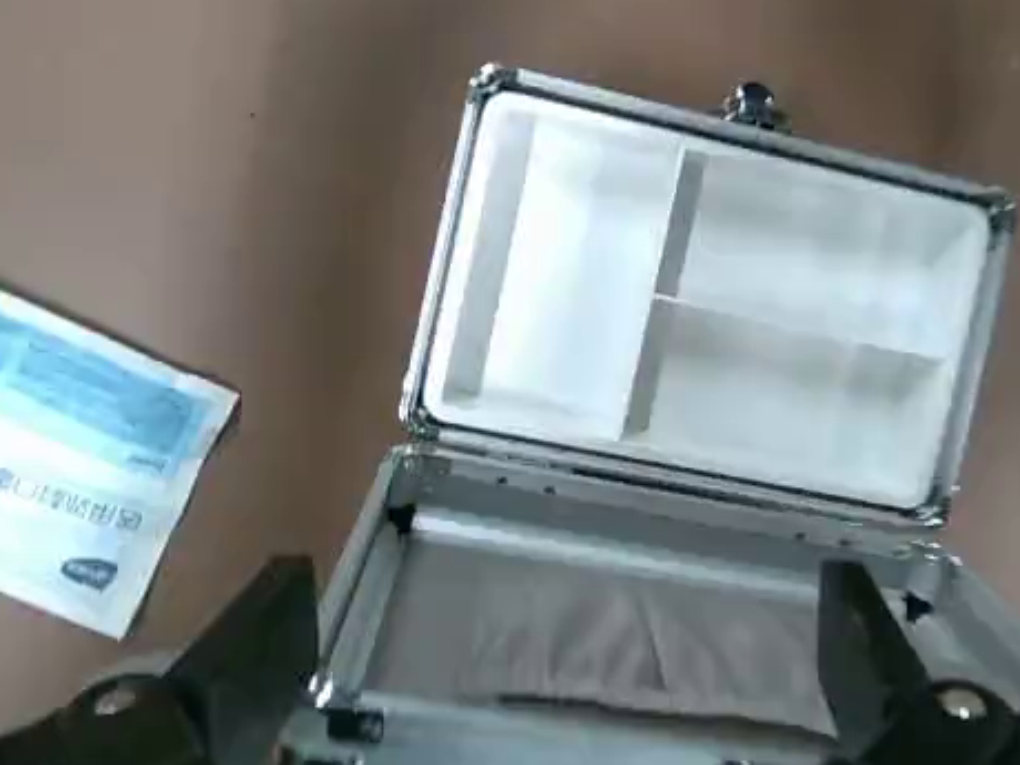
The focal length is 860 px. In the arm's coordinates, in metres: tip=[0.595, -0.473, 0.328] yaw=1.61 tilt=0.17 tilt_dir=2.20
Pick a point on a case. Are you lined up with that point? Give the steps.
Case: pixel (699, 353)
Where the gripper would land: (532, 387)
Gap right in the picture: about 0.079 m
Gap up in the picture: about 0.015 m
Picture right, in the arm's axes = (cos(yaw), sin(yaw)) = (cos(1.61), sin(1.61)) = (-0.039, 0.999)
Picture up, in the arm's axes = (-sin(yaw), cos(yaw)) = (-0.999, -0.039)
Move = gap right * picture right + gap up * picture up = 0.079 * (-0.039, 0.999) + 0.015 * (-0.999, -0.039) = (-0.018, 0.078) m
Goal = tip + move = (0.595, -0.473) + (-0.018, 0.078) = (0.577, -0.395) m
Length of the move = sqrt((-0.018)^2 + 0.078^2) = 0.080 m
Lined up (within 0.02 m)? 0.080 >= 0.02, so no
